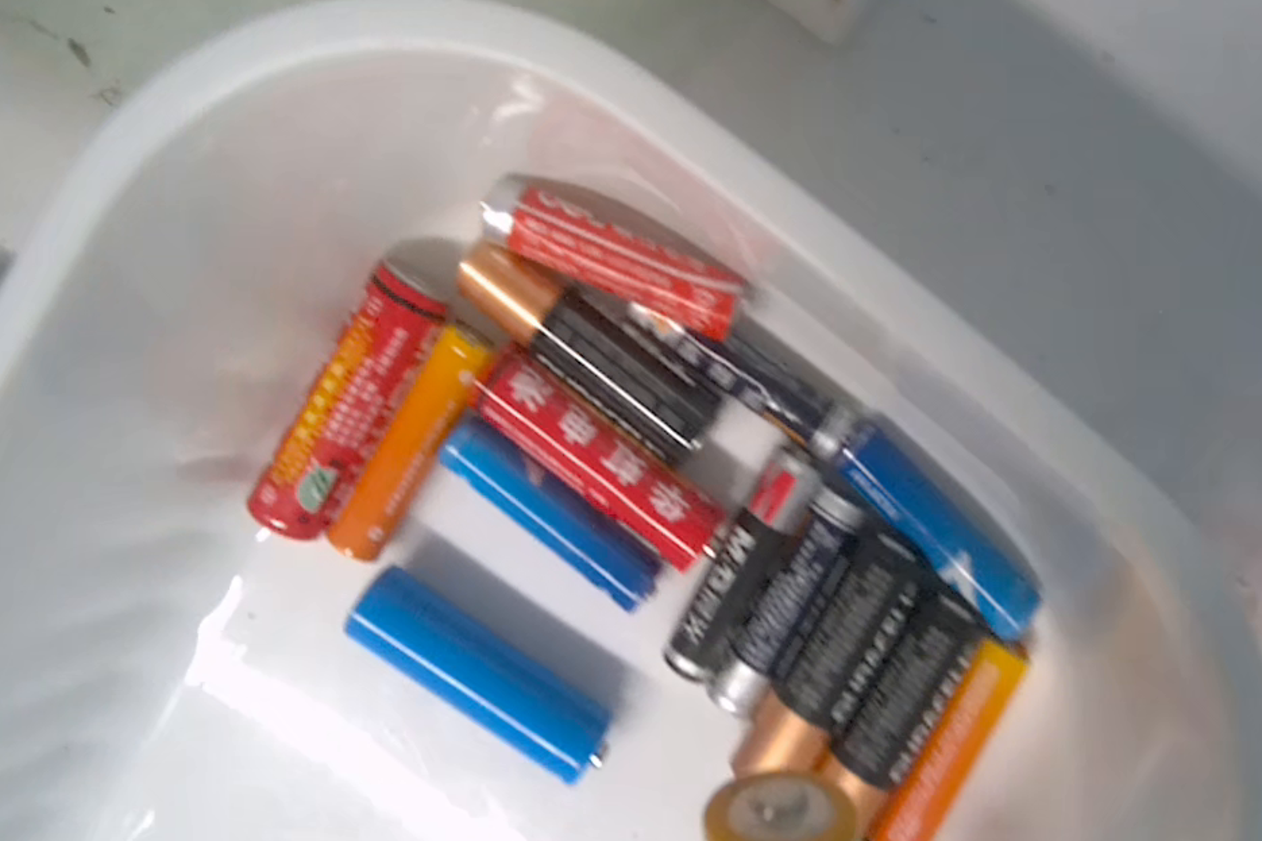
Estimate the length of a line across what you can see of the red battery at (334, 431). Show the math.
Real span ≈ 4.8 cm
Edges: (279, 534), (415, 283)
Span in the image = √((415 − 279)² + (534 − 283)²) = 285 px
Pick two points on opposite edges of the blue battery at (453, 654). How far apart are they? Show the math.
Real span ≈ 5.1 cm
Edges: (363, 594), (603, 755)
Span in the image = √((603 − 363)² + (755 − 594)²) = 289 px
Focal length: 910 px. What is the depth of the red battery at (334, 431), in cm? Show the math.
Depth = focal length × real span / span in the image = 910 × 4.8 / 285 = 15.3 cm
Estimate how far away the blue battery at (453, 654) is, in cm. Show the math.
Depth = focal length × real span / span in the image = 910 × 5.1 / 289 = 16.1 cm
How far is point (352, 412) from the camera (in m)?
0.155
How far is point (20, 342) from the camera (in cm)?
10.2
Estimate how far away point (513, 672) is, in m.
0.167
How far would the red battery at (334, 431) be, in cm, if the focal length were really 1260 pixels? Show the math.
Depth = focal length × real span / span in the image = 1260 × 4.8 / 285 = 21.2 cm
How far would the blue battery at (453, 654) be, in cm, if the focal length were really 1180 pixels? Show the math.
Depth = focal length × real span / span in the image = 1180 × 5.1 / 289 = 20.8 cm
